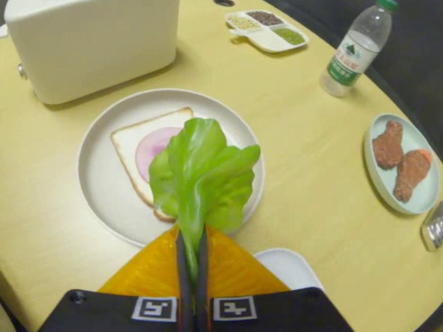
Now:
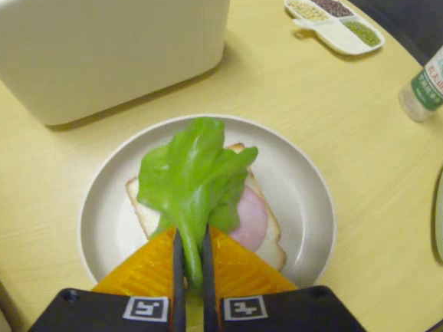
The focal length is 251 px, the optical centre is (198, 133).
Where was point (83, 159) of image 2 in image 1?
[76, 128]
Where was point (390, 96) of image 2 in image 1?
[312, 80]
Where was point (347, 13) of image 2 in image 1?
[278, 22]
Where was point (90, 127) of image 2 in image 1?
[81, 107]
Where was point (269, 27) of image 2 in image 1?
[211, 36]
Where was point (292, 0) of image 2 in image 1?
[231, 15]
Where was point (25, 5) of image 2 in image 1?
[53, 16]
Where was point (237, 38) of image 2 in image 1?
[186, 44]
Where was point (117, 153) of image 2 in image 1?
[105, 114]
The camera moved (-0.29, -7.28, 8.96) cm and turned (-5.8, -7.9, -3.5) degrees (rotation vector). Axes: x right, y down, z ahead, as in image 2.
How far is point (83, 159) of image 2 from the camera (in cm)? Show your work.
Same point in image 1: (76, 128)
Lens distortion: too large to triangulate
Depth by eye ≈ 21.5 cm
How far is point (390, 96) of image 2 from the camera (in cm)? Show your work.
Same point in image 1: (312, 80)
Lens distortion: too large to triangulate
Depth by eye ≈ 26.7 cm
